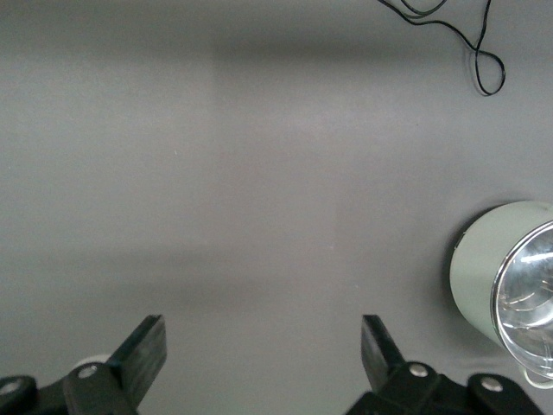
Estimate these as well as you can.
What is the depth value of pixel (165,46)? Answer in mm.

528 mm.

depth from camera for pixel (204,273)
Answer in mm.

587 mm.

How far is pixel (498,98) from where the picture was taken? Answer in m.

0.555 m.

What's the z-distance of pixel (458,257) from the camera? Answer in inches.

22.3 in.

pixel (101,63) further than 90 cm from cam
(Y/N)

N.

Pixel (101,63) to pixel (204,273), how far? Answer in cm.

38.2 cm.

